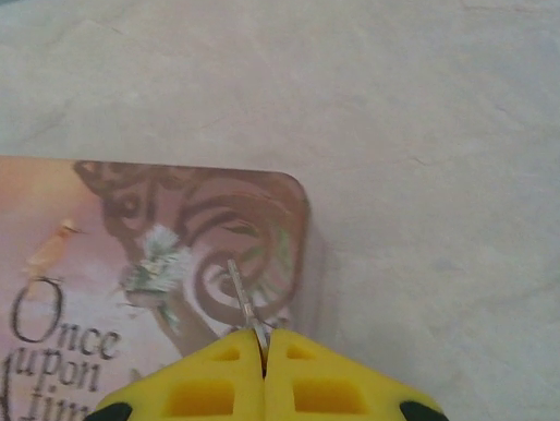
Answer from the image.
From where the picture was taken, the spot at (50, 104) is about 0.325 m away.
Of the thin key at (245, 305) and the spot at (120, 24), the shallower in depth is the thin key at (245, 305).
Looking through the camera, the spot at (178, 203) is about 0.178 m away.
